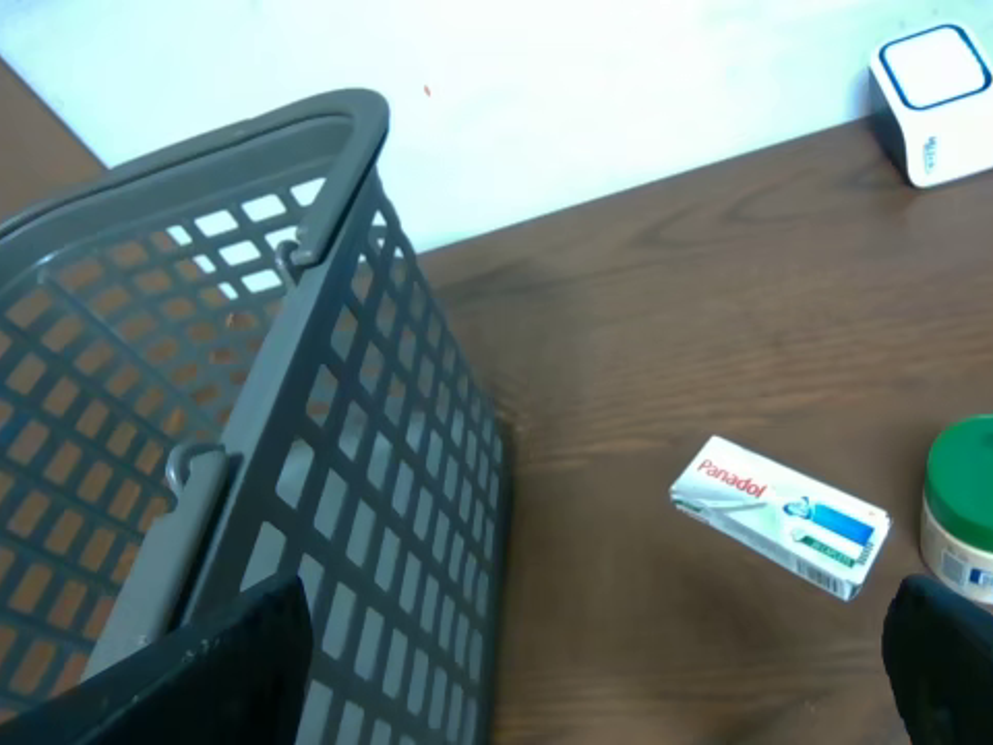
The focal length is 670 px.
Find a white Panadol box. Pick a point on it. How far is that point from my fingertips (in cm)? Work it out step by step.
Where the fingertips would meet: at (591, 610), depth ≈ 9.5 cm
White Panadol box: at (785, 514), depth ≈ 38.9 cm
Forward = object depth − fingertip depth = 38.9 − 9.5 = 29.4 cm
Right of the fingertips ≈ 10.9 cm
Down from the fingertips ≈ 4.8 cm
Total distance = √(forward² + right² + down²) = √(29.4² + 10.9² + 4.8²) = 31.7 cm
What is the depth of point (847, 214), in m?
0.587
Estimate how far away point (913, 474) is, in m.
0.414
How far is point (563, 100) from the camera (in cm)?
65.1
